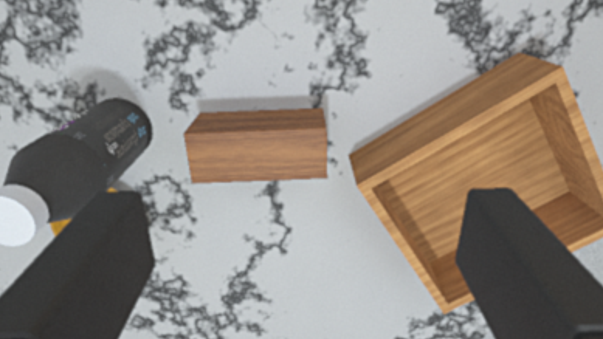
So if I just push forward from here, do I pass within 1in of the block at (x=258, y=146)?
no
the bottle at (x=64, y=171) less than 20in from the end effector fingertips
yes
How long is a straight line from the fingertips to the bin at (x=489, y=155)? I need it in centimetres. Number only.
32.6
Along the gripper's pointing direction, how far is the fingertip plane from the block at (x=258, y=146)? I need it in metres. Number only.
0.211
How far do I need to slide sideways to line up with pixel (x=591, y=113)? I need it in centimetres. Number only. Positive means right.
24.8
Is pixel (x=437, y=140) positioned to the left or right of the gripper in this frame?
right
